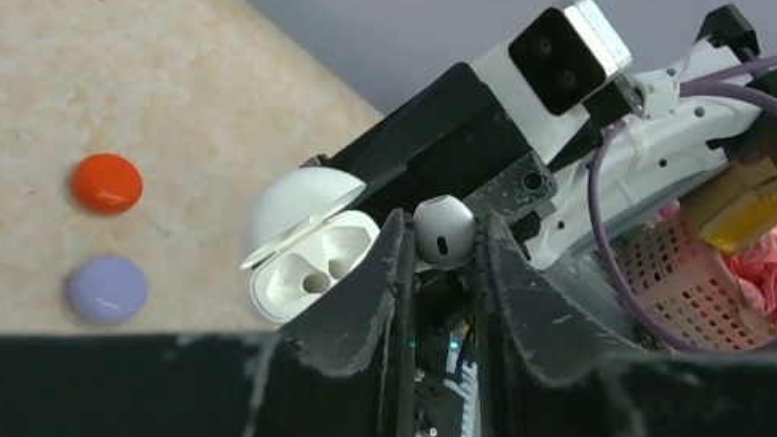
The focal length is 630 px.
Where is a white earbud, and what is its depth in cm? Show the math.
Pixel: (445, 224)
Opposite edges: (445, 196), (445, 268)
Apparent size = 268 - 196 = 72 px
True size ~ 1.6 cm
Depth = focal length * true size / apparent size = 630 * 1.6 / 72 = 14.0 cm
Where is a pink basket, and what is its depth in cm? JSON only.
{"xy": [680, 279], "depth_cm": 92.2}
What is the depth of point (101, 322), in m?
0.413
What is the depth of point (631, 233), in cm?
108.1
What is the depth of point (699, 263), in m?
0.904
